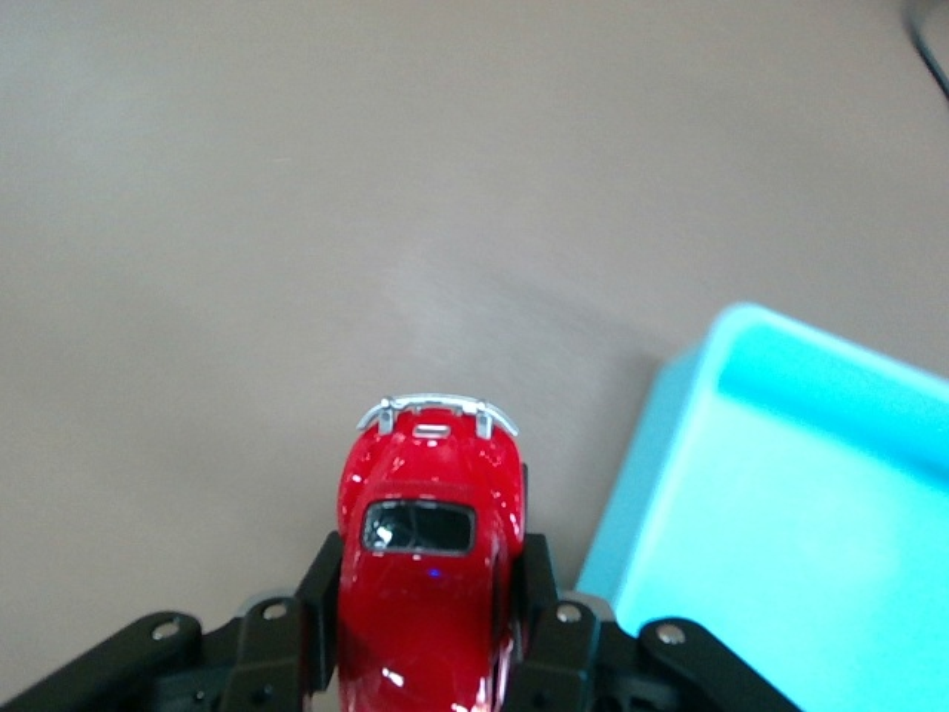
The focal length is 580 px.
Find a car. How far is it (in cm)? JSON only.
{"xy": [433, 490], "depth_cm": 12.5}
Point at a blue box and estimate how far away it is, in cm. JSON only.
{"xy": [776, 515], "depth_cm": 31.0}
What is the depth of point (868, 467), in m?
0.31
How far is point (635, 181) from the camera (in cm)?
33.4
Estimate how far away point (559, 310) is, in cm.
32.5
